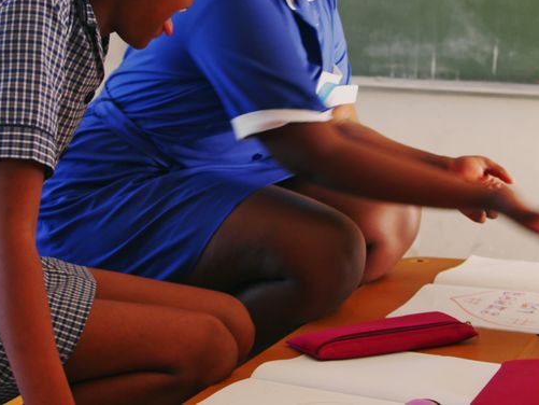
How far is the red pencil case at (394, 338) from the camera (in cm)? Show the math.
Edge pixels: (290, 348), (470, 324)
True size ≈ 24.6 cm
Size in pixels = √((470 − 290)² + (348 − 324)²) = 182 px
Focal length ≈ 1120 px
Distance from the camera = focal length × true size / size in pixels = 1120 × 24.6 / 182 = 151.4 cm
